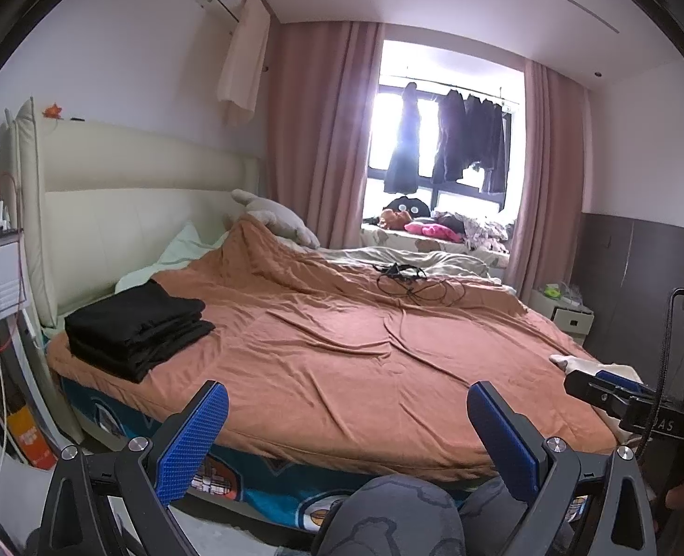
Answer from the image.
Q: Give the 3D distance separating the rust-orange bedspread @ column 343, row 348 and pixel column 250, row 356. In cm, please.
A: 23.7
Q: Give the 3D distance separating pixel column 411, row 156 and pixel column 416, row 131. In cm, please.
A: 23.5
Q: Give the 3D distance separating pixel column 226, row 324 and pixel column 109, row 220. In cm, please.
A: 61.3
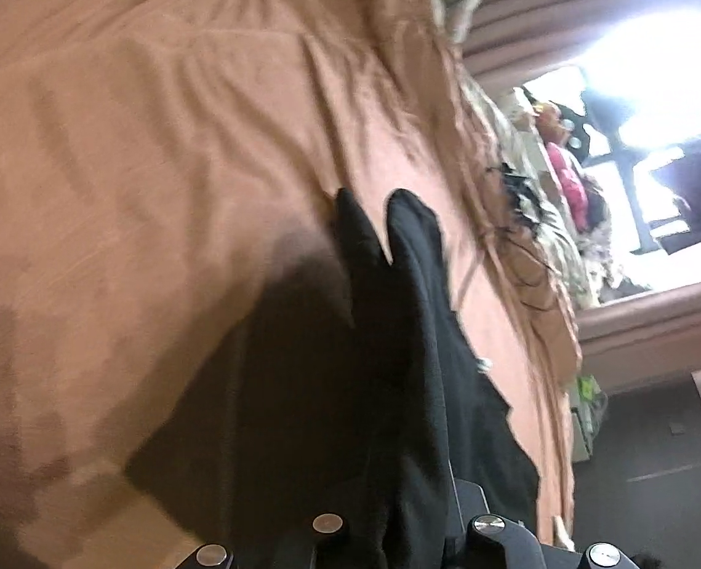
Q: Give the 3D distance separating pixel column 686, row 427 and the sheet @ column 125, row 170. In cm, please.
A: 229.5
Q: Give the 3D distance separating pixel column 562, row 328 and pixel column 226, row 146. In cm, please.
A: 98.2
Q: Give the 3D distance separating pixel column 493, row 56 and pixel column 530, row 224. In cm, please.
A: 93.1
